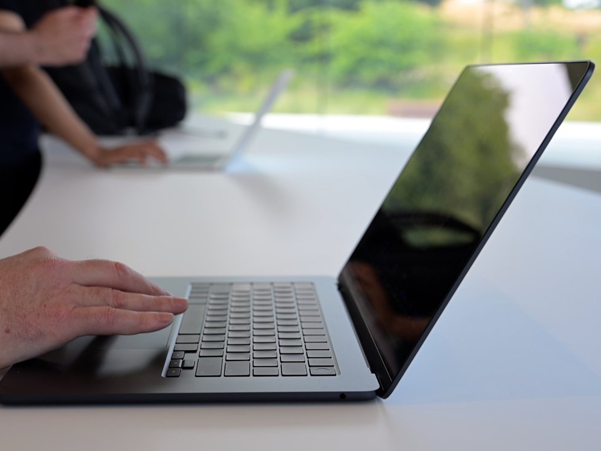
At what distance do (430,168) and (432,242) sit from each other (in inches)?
5.6

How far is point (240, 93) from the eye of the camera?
6974 mm

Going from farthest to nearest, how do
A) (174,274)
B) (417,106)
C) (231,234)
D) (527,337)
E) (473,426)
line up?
(417,106), (231,234), (174,274), (527,337), (473,426)

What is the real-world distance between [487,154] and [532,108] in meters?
0.05

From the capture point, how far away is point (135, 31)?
6655mm

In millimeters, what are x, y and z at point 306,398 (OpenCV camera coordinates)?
(5, 130, 510)

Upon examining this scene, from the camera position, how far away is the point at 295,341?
0.59 metres

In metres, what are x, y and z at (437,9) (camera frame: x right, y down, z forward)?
(1.23, -1.94, 6.16)

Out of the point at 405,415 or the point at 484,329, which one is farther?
the point at 484,329

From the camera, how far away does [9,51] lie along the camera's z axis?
4.99 feet

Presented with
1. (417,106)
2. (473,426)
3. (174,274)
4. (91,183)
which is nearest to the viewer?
(473,426)

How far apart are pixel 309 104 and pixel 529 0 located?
2.21 metres

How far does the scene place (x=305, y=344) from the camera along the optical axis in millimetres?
586

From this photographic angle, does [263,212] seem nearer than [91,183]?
Yes

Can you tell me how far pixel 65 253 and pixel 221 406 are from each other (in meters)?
0.51

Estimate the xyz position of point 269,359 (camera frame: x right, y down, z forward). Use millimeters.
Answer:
(-25, 110, 556)

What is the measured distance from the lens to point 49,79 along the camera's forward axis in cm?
206

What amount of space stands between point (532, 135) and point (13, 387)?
442mm

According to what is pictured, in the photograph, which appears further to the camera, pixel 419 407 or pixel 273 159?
pixel 273 159

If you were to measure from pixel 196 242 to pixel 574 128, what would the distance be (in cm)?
478

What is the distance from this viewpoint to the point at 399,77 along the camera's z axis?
6457 mm

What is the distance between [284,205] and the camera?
1290 millimetres

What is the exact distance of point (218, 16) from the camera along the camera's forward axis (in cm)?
673
